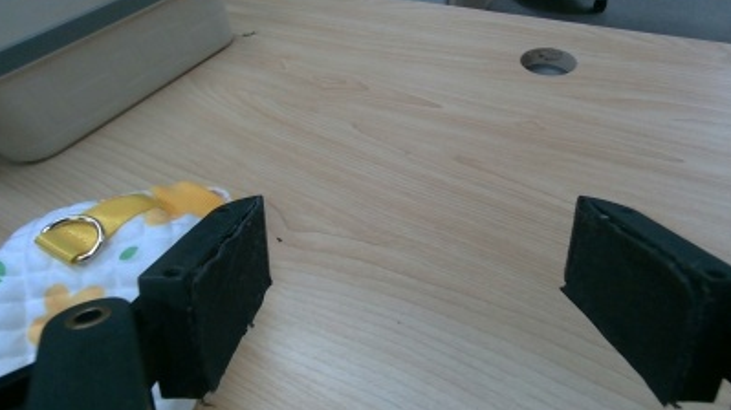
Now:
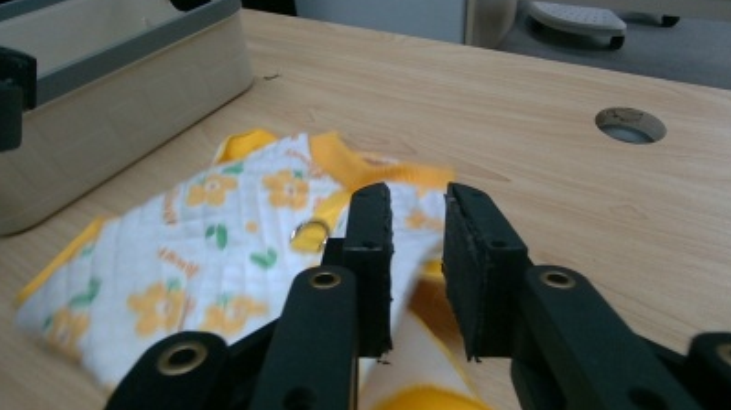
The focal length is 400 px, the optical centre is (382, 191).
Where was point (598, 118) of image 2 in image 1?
[524, 57]
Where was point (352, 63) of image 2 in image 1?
[321, 20]
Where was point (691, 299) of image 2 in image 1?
[563, 181]
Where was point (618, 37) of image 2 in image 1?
[601, 0]
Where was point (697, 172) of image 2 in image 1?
[592, 95]
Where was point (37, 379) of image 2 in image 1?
hidden
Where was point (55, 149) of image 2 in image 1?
[68, 89]
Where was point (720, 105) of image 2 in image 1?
[627, 43]
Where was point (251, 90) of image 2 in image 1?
[232, 45]
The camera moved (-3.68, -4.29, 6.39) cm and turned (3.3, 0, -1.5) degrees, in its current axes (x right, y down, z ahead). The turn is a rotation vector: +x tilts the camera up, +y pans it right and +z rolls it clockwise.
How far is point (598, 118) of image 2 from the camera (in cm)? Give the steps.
In image 1: (524, 57)
Lens distortion: small
Corrected for the turn = (524, 57) rotated by (-3.3, 0, 1.5) degrees = (525, 86)
Shift in x = 525 - 598 = -73 px
Pixels from centre = 525 - 382 = 143 px
Depth = (focal length × move right - pixels from centre × move ahead) / shift = (400 × (-3.68) - 143 × 6.39) / (-73) = (-1472 - 913.77) / (-73) = -2385.77 / (-73) = 32.7 cm
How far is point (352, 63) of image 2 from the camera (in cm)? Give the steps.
In image 1: (321, 20)
Lens distortion: small
Corrected for the turn = (321, 20) rotated by (-3.3, 0, 1.5) degrees = (326, 45)
Shift in x = 326 - 352 = -26 px
Pixels from centre = 326 - 382 = -56 px
Depth = (focal length × move right - pixels from centre × move ahead) / shift = (400 × (-3.68) - (-56) × 6.39) / (-26) = (-1472 - (-357.84)) / (-26) = -1114.16 / (-26) = 42.9 cm
